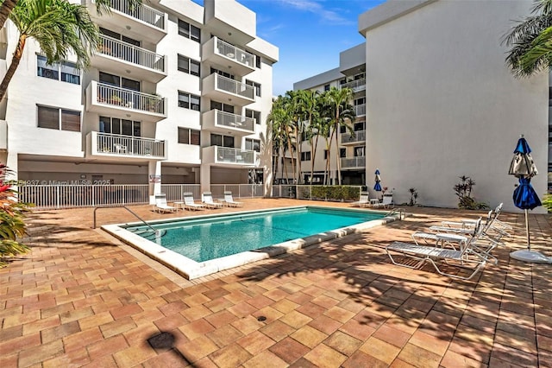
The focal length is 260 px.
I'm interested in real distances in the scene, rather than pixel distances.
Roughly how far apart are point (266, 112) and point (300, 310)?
76.1ft

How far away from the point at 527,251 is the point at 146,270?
26.3 feet

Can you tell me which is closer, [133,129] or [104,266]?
[104,266]

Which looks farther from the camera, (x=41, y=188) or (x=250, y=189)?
(x=250, y=189)

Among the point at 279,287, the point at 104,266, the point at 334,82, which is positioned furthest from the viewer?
the point at 334,82

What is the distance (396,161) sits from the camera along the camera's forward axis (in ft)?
67.3

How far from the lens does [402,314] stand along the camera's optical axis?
334 centimetres

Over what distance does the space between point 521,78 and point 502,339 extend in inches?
752

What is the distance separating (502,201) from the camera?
1608 cm

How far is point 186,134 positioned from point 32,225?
11496 millimetres

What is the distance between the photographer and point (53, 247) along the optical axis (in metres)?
6.54

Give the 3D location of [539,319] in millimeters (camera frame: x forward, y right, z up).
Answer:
(3232, 3227, -1653)

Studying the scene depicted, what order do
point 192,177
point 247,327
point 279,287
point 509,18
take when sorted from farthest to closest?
point 192,177
point 509,18
point 279,287
point 247,327

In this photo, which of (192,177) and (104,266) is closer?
(104,266)

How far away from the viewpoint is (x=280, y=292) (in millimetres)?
4016

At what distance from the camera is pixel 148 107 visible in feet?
55.0

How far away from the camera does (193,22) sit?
1956 centimetres

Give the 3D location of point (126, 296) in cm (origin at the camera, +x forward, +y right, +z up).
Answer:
(384, -218, -164)

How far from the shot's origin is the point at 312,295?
3930mm

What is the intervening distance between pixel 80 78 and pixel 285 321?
1789cm

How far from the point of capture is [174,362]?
2.47 m

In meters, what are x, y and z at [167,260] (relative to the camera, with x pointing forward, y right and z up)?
(5.21, -2.14, -1.51)

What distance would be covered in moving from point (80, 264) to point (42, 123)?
1271cm
